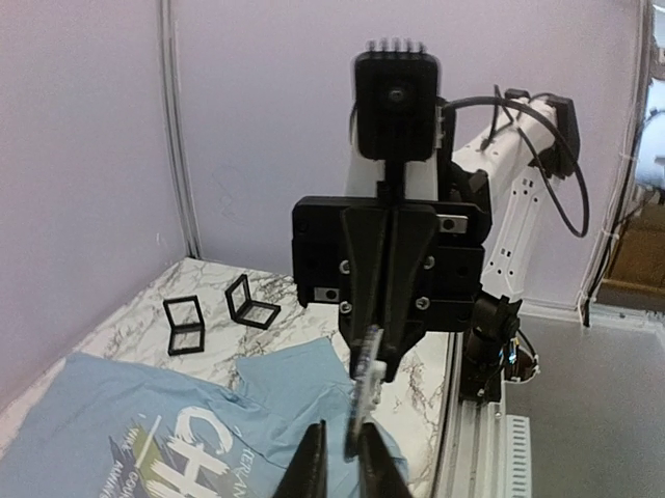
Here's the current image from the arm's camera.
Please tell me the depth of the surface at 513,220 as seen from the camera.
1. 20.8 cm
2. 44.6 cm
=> 2.
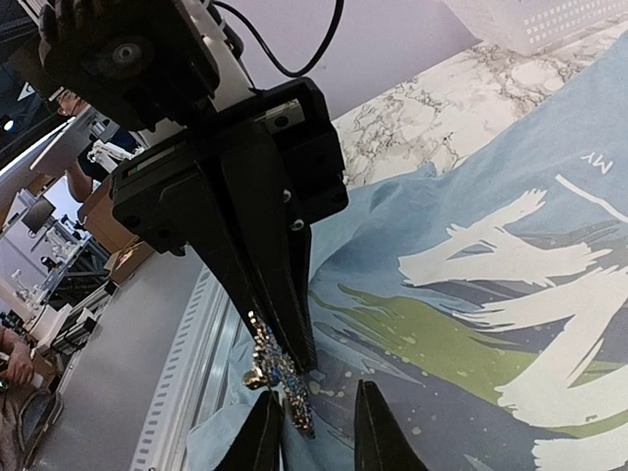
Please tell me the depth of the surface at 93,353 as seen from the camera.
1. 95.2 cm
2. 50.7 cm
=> 2.
